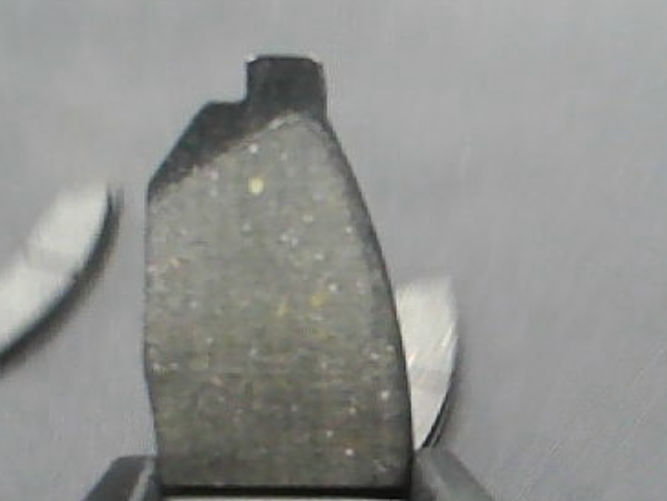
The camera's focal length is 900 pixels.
Q: how far apart point column 574, row 452 and point column 220, row 401
Give it in metres.
A: ~0.261 metres.
Q: Depth to point column 574, row 452, please. Give it in metres.
A: ~0.347 metres.
Q: Estimate how far point column 187, row 97 lies from point column 72, row 361 in the physical scene. Give it in metres.
A: ~0.176 metres.
Q: What's the z-distance of point column 11, row 441 from the camera? Give it in metres.
A: ~0.375 metres.
Q: I want to know how far point column 11, row 441 is from point column 441, row 192. Give it in metres.
A: ~0.226 metres.
